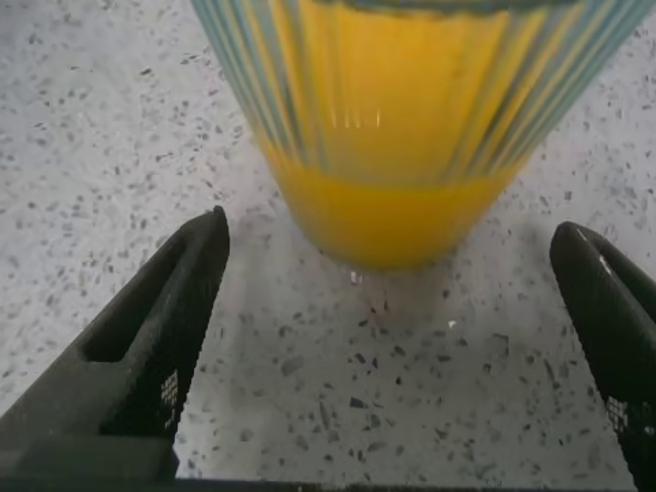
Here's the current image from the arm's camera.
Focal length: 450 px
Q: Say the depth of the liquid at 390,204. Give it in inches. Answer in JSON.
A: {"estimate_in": 3.8}
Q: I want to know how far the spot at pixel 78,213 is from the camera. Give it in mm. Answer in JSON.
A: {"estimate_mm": 160}
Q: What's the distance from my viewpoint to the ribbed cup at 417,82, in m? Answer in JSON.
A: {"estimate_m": 0.059}
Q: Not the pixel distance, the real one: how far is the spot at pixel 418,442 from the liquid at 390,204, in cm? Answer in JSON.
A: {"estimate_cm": 7.4}
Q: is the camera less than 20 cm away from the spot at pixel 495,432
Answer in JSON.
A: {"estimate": true}
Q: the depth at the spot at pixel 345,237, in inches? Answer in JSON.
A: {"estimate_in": 4.8}
